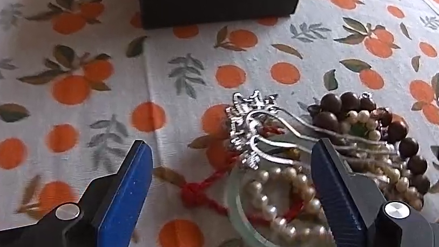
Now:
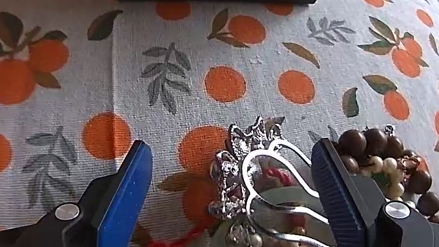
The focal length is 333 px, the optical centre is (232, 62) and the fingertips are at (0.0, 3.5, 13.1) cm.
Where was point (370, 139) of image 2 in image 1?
[344, 99]
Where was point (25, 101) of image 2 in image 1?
[84, 101]
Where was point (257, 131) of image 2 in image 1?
[255, 99]
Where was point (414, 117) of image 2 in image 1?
[389, 86]
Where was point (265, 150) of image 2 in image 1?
[263, 110]
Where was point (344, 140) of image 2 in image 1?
[323, 102]
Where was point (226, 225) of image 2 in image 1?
[239, 165]
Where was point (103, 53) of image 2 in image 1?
[139, 65]
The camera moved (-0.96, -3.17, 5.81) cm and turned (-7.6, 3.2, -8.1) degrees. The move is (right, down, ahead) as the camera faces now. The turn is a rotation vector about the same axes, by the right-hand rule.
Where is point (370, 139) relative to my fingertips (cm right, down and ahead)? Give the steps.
Match in image 1: (344, 99)
Lens distortion: significant, but it mostly cancels in the depth
Corrected for the turn = (344, 99) rotated by (7.6, -3.2, 8.1) degrees = (320, 68)
Shift in y = 68 − 139 = -71 px
Pixels from centre = 68 − 62 = 6 px
Depth = (focal length × move down − pixels from centre × move ahead) ÷ shift = (333 × (-3.17) − 6 × 5.81) ÷ (-71) = (-1055.61 − 34.86) ÷ (-71) = -1090.47 ÷ (-71) = 15.4 cm
Right of the camera ≈ 6.9 cm
Down from the camera ≈ 3.9 cm
Offset = (right, down, depth) − fingertips = (6.9, 3.9, 15.4) − (0.0, 3.5, 13.1) = (6.9, 0.4, 2.3) cm
Between the fingers? no
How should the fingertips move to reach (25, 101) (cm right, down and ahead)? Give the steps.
Match in image 1: (84, 101)
Lens distortion: significant, but it mostly cancels in the depth
Corrected for the turn = (84, 101) rotated by (7.6, -3.2, 8.1) degrees = (61, 34)
Shift in y = 34 − 101 = -67 px
Pixels from centre = 34 − 62 = -28 px
Depth = (focal length × move down − pixels from centre × move ahead) ÷ shift = (333 × (-3.17) − (-28) × 5.81) ÷ (-67) = (-1055.61 − (-162.68)) ÷ (-67) = -892.93 ÷ (-67) = 13.3 cm
Right of the camera ≈ -9.7 cm
Down from the camera ≈ 1.8 cm
Offset = (right, down, depth) − fingertips = (-9.7, 1.8, 13.3) − (0.0, 3.5, 13.1) = (-9.7, -1.7, 0.2) cm
Between the fingers? no
